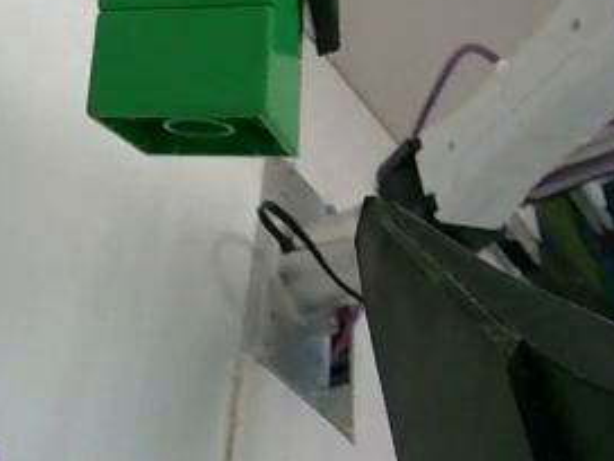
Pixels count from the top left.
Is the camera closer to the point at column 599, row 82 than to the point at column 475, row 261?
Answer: No
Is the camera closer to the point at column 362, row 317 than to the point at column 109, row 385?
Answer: No
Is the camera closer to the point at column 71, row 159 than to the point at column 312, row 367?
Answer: Yes
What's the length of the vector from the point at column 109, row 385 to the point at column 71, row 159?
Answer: 13.7 cm
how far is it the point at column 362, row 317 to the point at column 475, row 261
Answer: 64.8 cm
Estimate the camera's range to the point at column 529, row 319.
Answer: 9.6 cm
